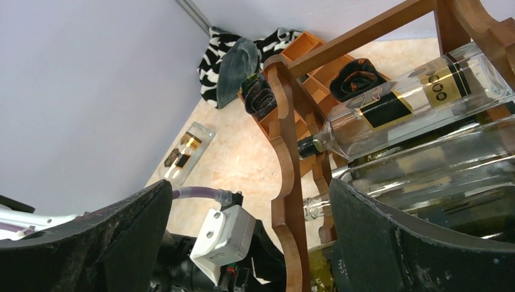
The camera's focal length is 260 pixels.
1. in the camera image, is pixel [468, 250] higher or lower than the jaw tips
Lower
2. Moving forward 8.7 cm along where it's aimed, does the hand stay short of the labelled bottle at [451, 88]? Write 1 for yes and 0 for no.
1
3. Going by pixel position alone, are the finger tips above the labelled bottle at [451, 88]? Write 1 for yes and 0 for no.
0
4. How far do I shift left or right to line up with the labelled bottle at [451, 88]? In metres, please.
Right: 0.208 m
